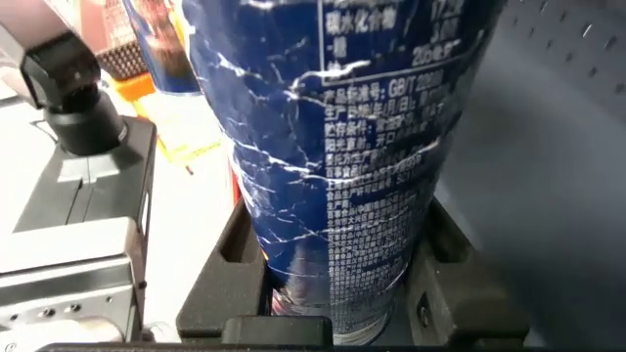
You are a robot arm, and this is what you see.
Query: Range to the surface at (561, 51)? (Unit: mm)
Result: 283 millimetres
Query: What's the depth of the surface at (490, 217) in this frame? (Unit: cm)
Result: 20.9 centimetres
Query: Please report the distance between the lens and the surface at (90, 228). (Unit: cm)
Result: 38.0 centimetres
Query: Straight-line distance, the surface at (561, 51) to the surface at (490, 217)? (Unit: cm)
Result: 18.9 centimetres
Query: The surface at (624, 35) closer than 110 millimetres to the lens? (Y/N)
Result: N
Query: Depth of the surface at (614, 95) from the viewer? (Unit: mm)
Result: 244 millimetres
